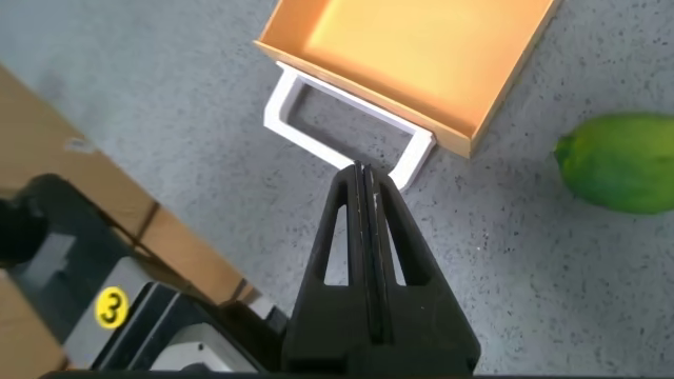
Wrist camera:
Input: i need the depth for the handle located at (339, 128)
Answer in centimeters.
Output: 31.9 cm
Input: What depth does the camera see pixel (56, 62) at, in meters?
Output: 0.474 m
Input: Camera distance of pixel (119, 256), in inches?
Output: 16.7 in
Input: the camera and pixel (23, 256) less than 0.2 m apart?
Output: no
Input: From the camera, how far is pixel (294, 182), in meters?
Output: 0.328 m
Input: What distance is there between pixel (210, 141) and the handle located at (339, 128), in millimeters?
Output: 147 mm
